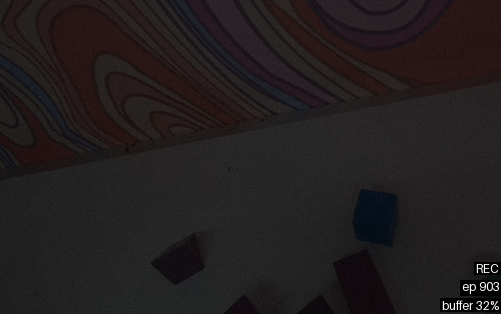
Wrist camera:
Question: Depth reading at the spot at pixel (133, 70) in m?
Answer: The estimated depth of the spot at pixel (133, 70) from the camera is 0.453 meters.

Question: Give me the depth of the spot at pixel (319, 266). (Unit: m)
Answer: Measured from the camera, the spot at pixel (319, 266) is 0.299 meters away.

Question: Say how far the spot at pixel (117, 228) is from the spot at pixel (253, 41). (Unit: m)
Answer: From the spot at pixel (117, 228) to the spot at pixel (253, 41) it is 0.237 meters.

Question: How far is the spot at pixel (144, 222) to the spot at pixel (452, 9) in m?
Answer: The spot at pixel (452, 9) lies at a distance from the spot at pixel (144, 222) of about 0.375 meters.

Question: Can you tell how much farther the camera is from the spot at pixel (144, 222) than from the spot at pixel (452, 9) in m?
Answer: The additional distance from the camera to the spot at pixel (144, 222), beyond the spot at pixel (452, 9), is 0.057 meters.

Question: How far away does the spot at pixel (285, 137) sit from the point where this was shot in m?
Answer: Measured from the camera, the spot at pixel (285, 137) is 0.411 meters away.

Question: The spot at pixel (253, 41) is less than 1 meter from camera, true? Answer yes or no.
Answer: yes

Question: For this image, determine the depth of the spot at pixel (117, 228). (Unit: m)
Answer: The spot at pixel (117, 228) appears at a camera distance of 0.416 meters.

